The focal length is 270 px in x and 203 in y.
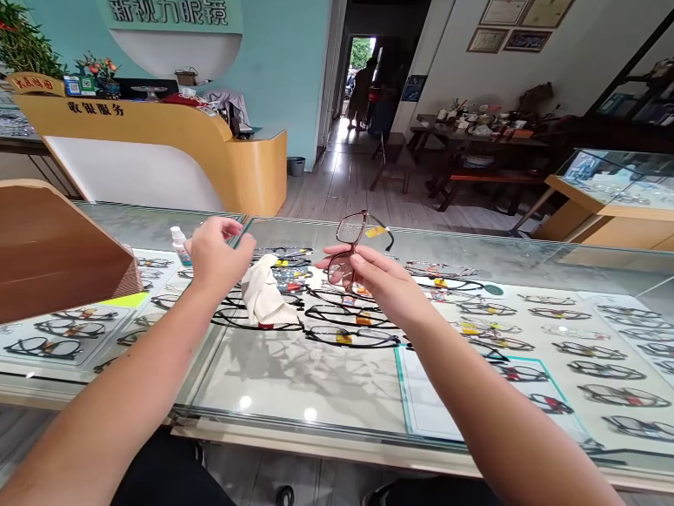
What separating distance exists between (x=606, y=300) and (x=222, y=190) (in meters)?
2.025

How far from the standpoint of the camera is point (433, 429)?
509mm

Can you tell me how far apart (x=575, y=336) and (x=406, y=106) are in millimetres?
4843

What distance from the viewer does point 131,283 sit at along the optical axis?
0.432 metres

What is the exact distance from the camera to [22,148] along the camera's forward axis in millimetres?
2018

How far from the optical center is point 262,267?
471mm

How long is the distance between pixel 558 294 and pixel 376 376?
688 mm

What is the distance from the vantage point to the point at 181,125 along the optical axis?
4.854 feet

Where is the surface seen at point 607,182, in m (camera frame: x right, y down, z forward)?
(1.824, -0.644, 2.099)

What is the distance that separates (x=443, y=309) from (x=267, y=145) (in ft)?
5.681

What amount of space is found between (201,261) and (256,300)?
118mm

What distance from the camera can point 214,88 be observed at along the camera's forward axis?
260.6cm

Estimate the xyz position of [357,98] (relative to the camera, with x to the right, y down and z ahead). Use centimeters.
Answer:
(37.0, -396.1, 523.8)

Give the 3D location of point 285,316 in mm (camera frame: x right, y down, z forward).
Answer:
(-82, 131, 412)

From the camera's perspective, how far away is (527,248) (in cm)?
111.0

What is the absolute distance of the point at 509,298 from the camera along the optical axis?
851mm

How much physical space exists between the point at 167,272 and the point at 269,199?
1.520 meters

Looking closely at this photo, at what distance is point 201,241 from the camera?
35.0 cm
